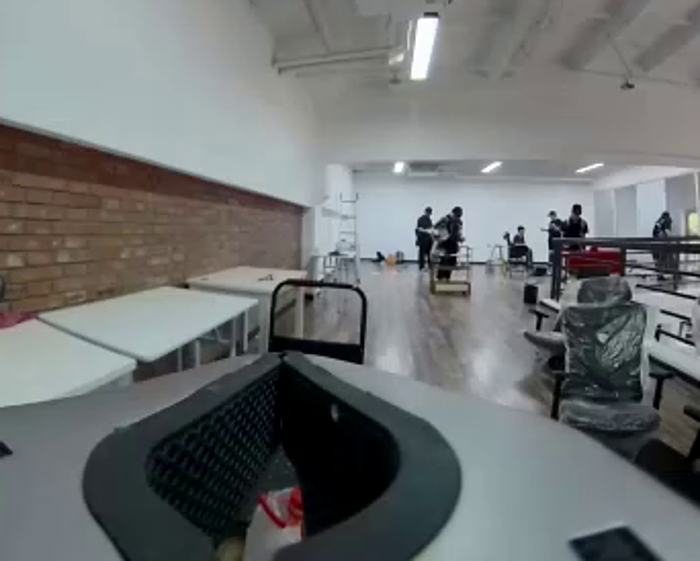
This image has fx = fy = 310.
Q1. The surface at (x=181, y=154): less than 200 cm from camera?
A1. Yes.

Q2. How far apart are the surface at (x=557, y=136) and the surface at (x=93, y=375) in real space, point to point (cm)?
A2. Approximately 531 cm.

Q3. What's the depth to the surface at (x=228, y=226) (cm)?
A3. Approximately 228 cm.

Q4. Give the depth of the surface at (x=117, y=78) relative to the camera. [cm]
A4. Approximately 86 cm.

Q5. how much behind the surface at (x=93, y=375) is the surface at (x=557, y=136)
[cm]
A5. Approximately 327 cm.

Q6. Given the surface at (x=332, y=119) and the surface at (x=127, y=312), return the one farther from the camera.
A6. The surface at (x=332, y=119).

